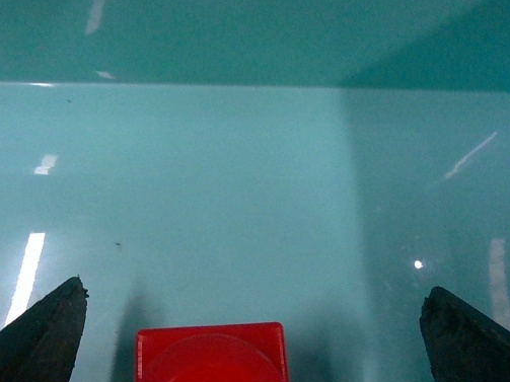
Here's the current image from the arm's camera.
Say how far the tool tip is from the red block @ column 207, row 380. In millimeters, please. Close to 36 mm.
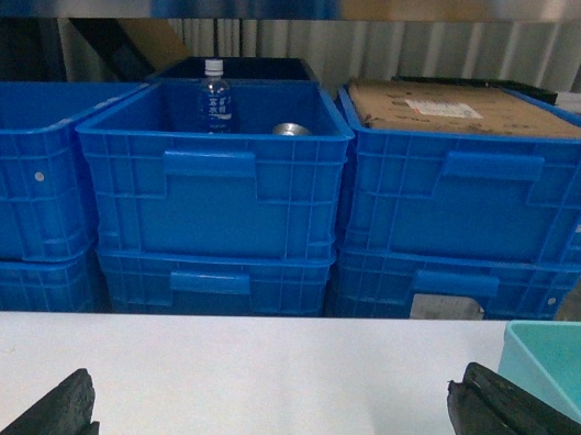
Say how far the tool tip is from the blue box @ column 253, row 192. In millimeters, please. Close to 447 mm.
